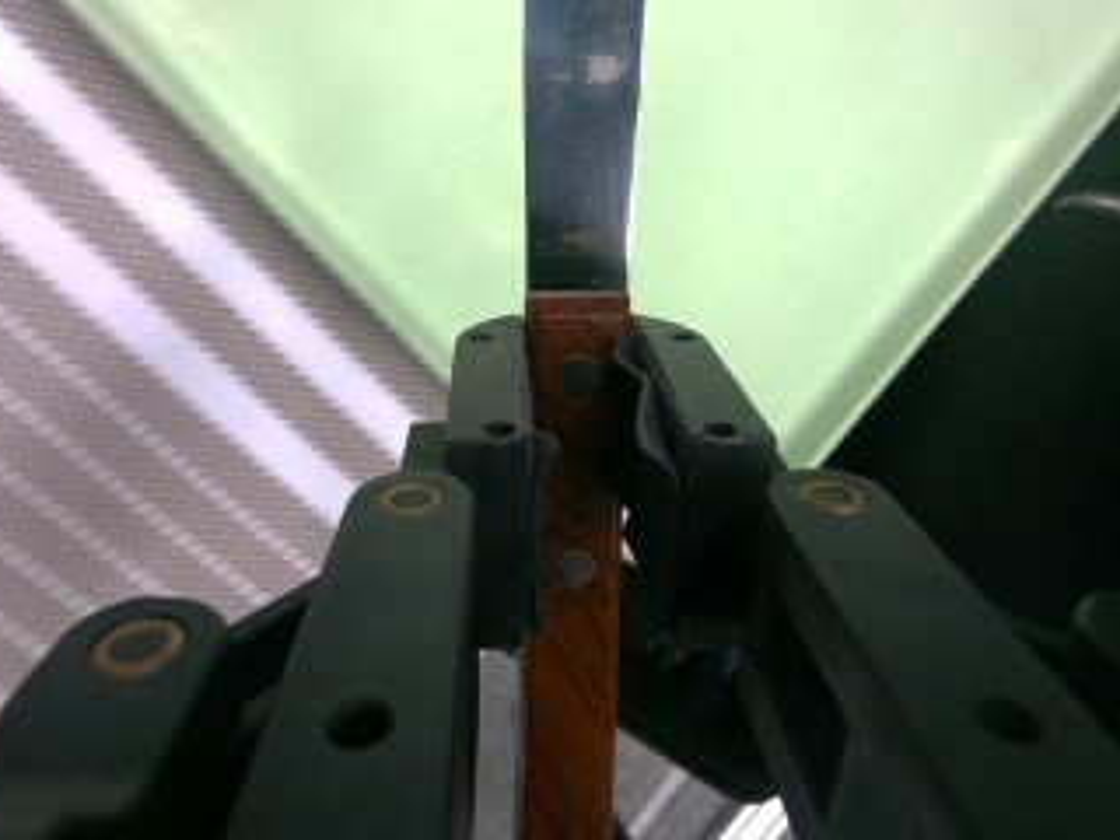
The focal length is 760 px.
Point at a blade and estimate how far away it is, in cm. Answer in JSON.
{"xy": [586, 33], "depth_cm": 9.4}
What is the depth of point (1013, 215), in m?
0.231
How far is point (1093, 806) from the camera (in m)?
0.045
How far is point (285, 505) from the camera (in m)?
0.185
